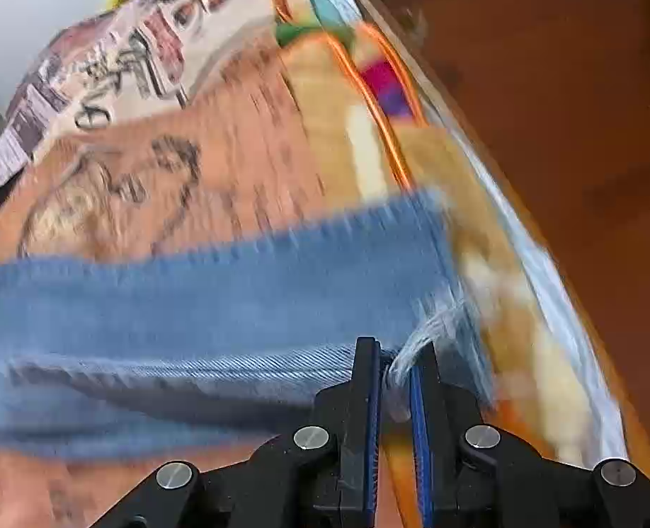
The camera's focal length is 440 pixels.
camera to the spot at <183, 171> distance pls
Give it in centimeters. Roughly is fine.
39 centimeters

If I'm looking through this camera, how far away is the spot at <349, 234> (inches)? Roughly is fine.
11 inches

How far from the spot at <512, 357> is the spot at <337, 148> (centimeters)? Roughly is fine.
19 centimeters

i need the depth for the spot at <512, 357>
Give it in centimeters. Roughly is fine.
24 centimeters

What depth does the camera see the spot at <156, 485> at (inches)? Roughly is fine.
3 inches

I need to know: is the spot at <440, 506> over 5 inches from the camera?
no

